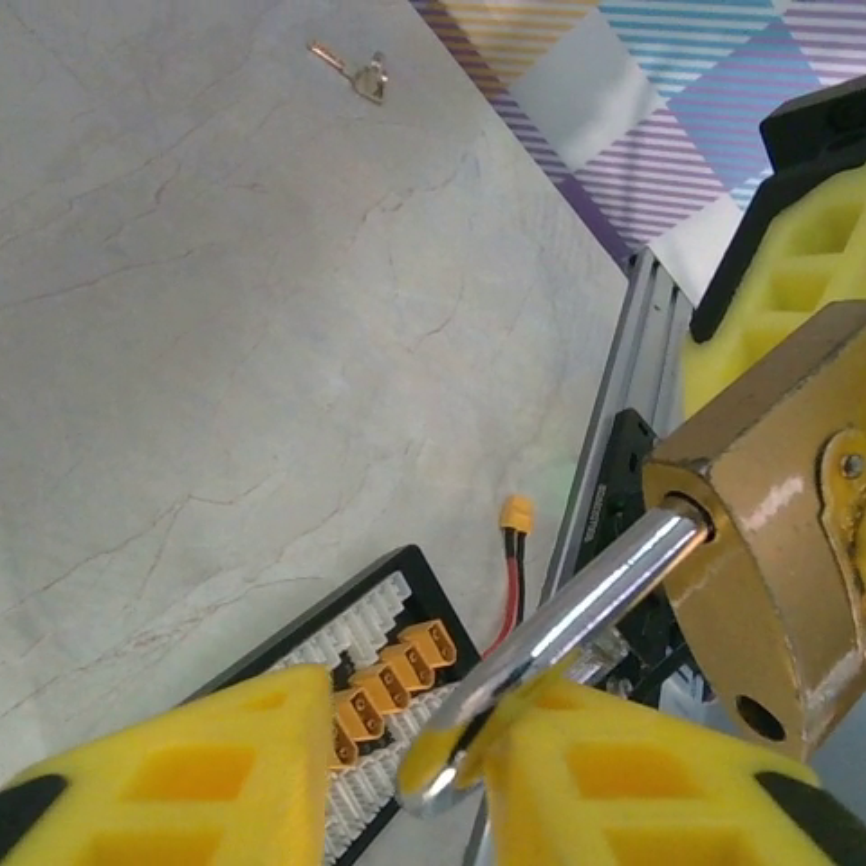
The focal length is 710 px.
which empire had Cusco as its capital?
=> The Inca Empire
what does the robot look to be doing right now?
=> It's holding a brass padlock by its shackle in the yellow gripper fingers.
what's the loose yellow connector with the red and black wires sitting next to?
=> It's between the black board with the row of yellow connectors and the metal rail.
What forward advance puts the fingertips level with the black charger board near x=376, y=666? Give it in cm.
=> 11.0
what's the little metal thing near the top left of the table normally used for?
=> Opening a lock
